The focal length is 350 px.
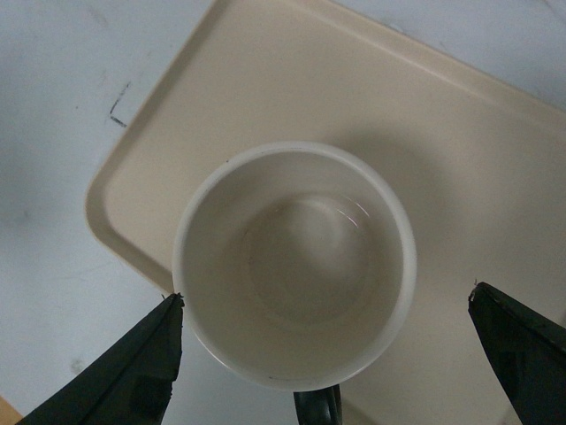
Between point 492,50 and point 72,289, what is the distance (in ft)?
1.039

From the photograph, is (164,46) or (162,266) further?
(164,46)

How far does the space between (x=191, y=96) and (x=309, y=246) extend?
134 mm

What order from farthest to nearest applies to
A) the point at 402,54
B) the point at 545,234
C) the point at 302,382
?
the point at 402,54 > the point at 545,234 > the point at 302,382

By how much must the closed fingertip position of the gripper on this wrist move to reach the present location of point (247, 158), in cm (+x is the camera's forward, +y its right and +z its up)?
(3.8, -2.2, 4.6)

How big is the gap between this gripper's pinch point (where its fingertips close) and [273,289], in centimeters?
11.6

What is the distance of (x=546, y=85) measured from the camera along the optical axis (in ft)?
0.688

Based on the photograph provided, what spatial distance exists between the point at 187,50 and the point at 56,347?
0.735 feet

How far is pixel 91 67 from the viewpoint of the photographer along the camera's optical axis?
26.0 centimetres

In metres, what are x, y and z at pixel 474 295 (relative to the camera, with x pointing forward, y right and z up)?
(0.100, 0.055, -0.022)

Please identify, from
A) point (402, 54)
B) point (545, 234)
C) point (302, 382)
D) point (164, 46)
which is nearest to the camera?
point (302, 382)

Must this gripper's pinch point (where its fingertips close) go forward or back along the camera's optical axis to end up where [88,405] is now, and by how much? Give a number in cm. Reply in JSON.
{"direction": "back", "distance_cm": 3.8}

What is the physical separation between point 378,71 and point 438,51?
0.121 ft

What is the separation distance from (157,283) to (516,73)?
25.8 centimetres

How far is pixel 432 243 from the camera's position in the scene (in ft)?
0.682

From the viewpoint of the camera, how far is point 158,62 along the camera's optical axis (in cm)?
25.0

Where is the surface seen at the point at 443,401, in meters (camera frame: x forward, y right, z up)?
(0.196, 0.090, -0.104)

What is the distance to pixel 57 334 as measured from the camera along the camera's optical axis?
0.238m

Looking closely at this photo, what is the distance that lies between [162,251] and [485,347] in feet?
0.636

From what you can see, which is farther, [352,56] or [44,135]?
[44,135]

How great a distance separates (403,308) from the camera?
12.7cm

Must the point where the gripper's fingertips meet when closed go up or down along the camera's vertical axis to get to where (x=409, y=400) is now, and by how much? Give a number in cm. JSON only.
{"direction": "down", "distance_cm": 8.2}

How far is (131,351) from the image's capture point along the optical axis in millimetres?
75

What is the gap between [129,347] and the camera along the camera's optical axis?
0.076 m

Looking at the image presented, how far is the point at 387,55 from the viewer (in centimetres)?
22.8

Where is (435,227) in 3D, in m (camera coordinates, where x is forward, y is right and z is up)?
(0.209, 0.091, -0.007)

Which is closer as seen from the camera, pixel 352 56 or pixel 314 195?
pixel 314 195
